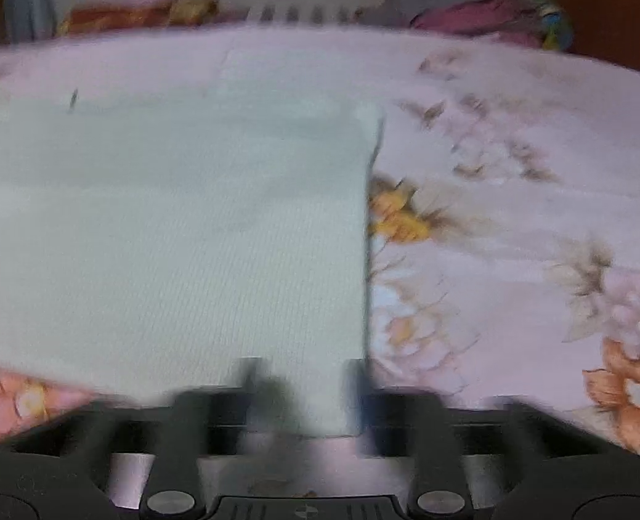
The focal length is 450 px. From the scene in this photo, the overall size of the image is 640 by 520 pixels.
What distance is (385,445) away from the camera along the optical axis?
9.5 cm

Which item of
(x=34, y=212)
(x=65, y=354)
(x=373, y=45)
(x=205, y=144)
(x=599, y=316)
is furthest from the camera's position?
(x=373, y=45)

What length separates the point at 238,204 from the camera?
0.258m

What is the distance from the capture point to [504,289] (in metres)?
0.221

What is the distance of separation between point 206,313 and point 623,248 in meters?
0.254

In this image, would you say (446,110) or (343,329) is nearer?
(343,329)

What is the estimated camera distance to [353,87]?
39.5 cm

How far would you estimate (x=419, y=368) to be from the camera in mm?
185

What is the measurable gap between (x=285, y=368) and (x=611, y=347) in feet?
0.528

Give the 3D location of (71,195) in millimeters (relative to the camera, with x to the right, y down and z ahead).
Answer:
(-157, -42, 260)

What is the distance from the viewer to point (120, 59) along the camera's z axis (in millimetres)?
445

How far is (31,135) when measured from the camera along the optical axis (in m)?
0.319

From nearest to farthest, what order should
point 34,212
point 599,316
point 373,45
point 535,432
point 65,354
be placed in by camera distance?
point 535,432 → point 65,354 → point 599,316 → point 34,212 → point 373,45

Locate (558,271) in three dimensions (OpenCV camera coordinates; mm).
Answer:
(134, 6, 233)

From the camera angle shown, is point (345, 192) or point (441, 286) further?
point (345, 192)

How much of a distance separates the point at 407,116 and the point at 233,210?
18.4cm

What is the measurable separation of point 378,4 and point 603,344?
1.863 m

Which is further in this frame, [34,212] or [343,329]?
[34,212]

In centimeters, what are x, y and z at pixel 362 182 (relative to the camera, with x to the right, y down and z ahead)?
(2.6, -4.8, 28.0)

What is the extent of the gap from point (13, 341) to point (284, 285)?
13.3 centimetres

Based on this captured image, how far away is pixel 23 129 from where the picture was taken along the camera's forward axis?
326mm

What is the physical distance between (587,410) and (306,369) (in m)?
0.126

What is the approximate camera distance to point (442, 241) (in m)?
0.246
